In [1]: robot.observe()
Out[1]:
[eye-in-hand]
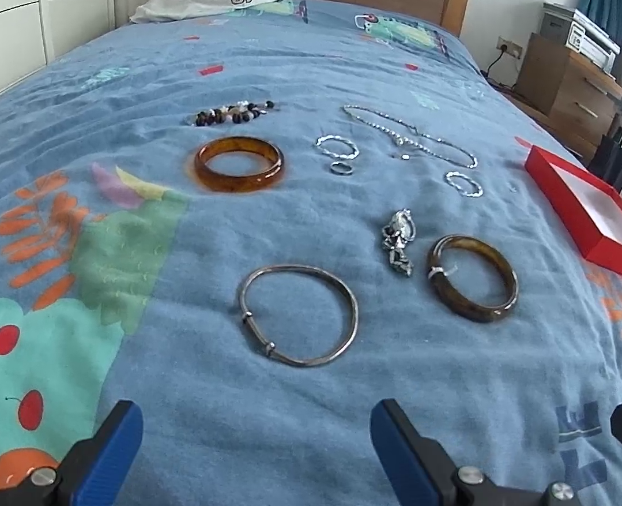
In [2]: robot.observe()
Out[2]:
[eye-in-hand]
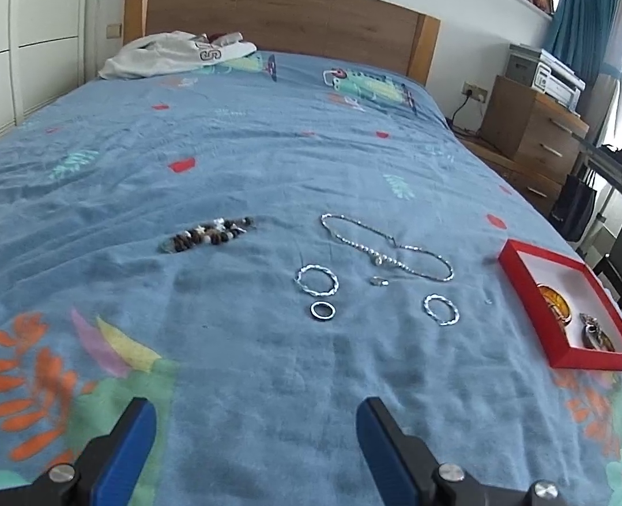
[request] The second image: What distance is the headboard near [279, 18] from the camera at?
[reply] 148.3cm
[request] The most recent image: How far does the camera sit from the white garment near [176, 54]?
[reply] 116.6cm
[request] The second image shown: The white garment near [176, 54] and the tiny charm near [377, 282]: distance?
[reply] 128.5cm
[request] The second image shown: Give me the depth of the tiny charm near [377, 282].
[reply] 35.9cm
